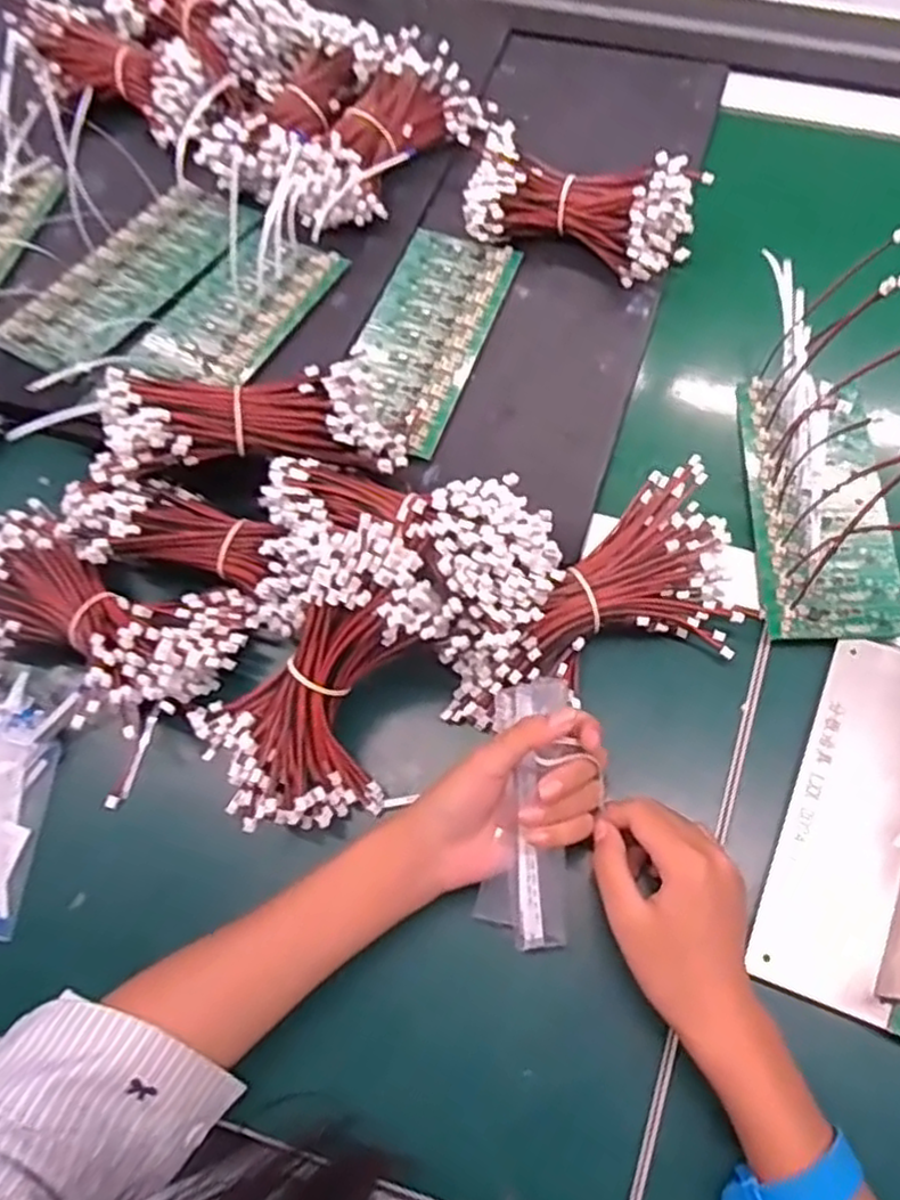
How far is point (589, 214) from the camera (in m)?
0.551
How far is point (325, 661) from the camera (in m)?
0.408
